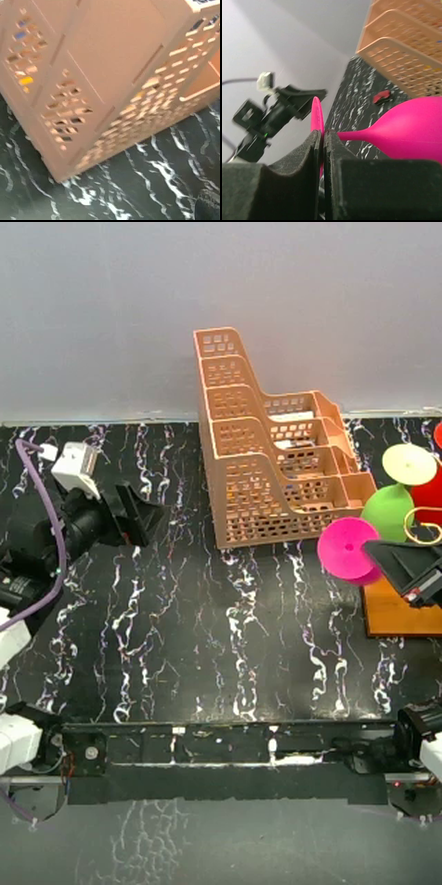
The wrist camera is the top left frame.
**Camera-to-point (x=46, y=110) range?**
383 mm

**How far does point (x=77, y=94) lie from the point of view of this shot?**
336 mm

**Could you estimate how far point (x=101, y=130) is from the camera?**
334 mm

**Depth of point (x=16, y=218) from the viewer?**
378 mm

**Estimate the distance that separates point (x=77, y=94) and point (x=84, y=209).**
154 mm

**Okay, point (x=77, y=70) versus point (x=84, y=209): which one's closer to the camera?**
point (x=77, y=70)

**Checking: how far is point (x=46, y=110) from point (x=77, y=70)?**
79 mm

